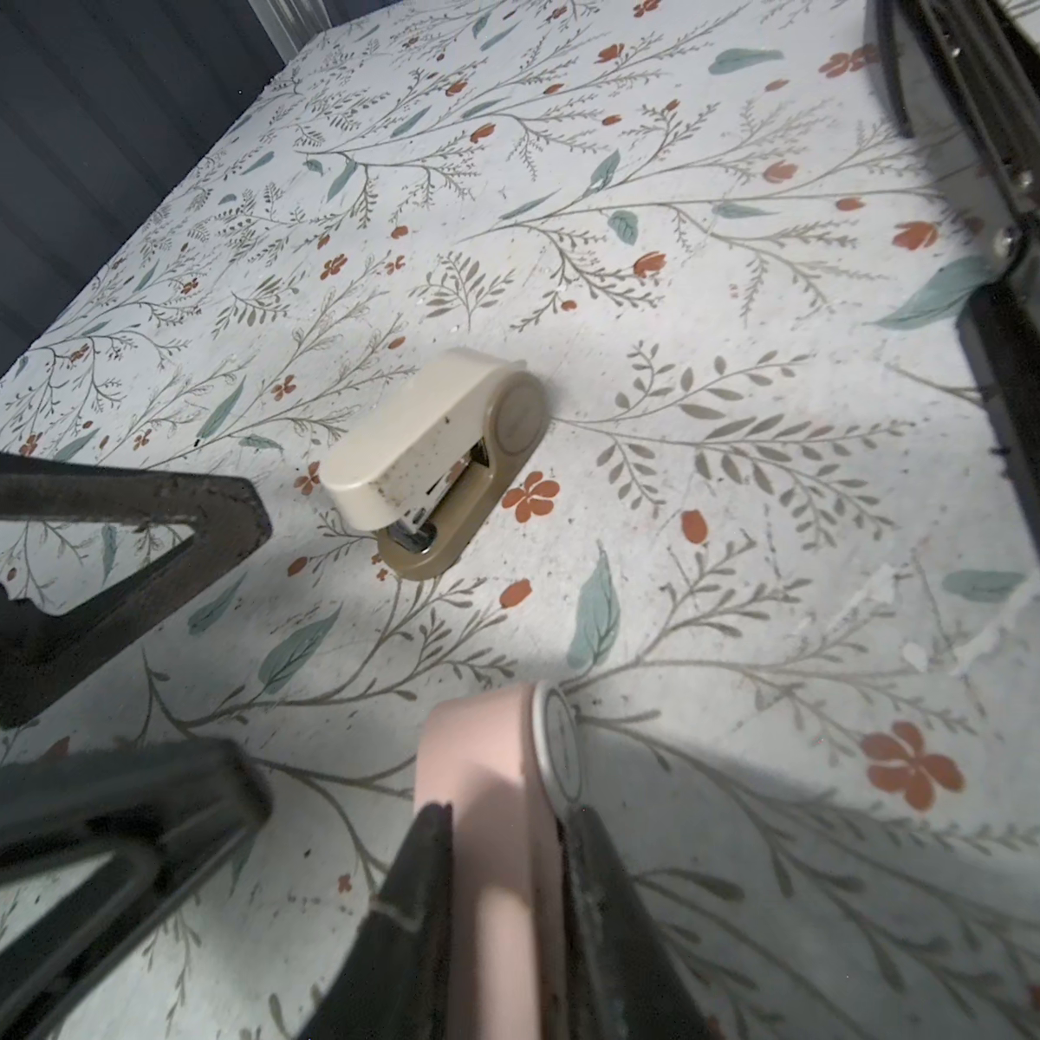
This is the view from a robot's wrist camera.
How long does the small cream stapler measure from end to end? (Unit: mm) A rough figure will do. 62 mm
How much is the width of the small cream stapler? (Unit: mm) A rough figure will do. 41 mm
